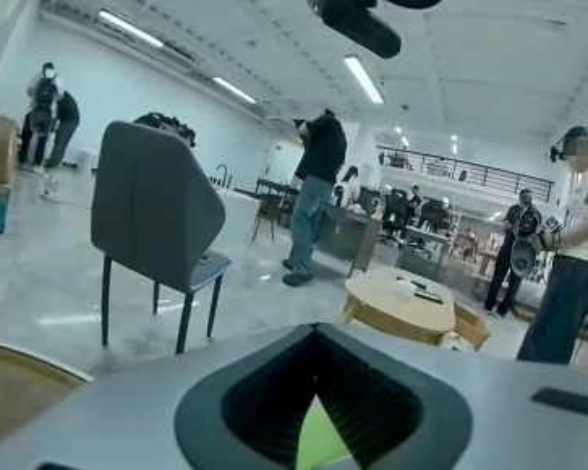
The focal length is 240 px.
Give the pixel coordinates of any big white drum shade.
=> Big white drum shade not visible.
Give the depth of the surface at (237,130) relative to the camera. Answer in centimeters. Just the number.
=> 459
